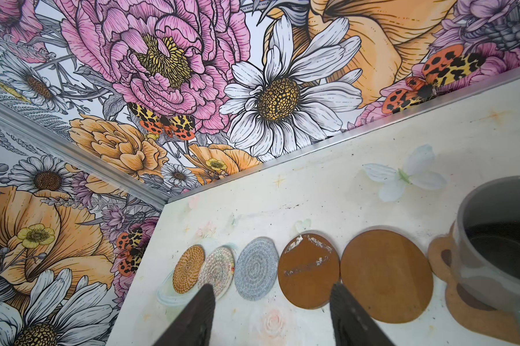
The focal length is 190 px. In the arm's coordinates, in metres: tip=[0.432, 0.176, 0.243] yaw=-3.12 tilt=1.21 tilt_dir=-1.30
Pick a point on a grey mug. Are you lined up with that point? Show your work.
Grey mug: pixel (490, 227)
Going straight down, the gripper lands at: (369, 326)
Offset right in the image ≈ 0.154 m
Offset up in the image ≈ 0.075 m
Image right, in the arm's axes = (cos(yaw), sin(yaw)) = (cos(-3.12), sin(-3.12)) = (-1.000, -0.022)
Image up, in the arm's axes = (-sin(yaw), cos(yaw)) = (0.022, -1.000)
Move = offset right × image right + offset up × image up = 0.154 × (-1.000, -0.022) + 0.075 × (0.022, -1.000) = (-0.152, -0.078) m
Goal = tip + move = (0.432, 0.176) + (-0.152, -0.078) = (0.280, 0.098) m
Distance to move = √((-0.152)² + (-0.078)²) = 0.171 m
Lined up (within 0.02 m)? 0.171 ≥ 0.02, so no
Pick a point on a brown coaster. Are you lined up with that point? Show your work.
Brown coaster: pixel (386, 272)
Going straight down, the gripper lands at: (369, 326)
Offset right in the image ≈ 0.039 m
Offset up in the image ≈ 0.054 m
Image right, in the arm's axes = (cos(yaw), sin(yaw)) = (cos(-3.12), sin(-3.12)) = (-1.000, -0.022)
Image up, in the arm's axes = (-sin(yaw), cos(yaw)) = (0.022, -1.000)
Move = offset right × image right + offset up × image up = 0.039 × (-1.000, -0.022) + 0.054 × (0.022, -1.000) = (-0.038, -0.055) m
Goal = tip + move = (0.432, 0.176) + (-0.038, -0.055) = (0.394, 0.121) m
Distance to move = √((-0.038)² + (-0.055)²) = 0.067 m
Lined up (within 0.02 m)? 0.067 ≥ 0.02, so no
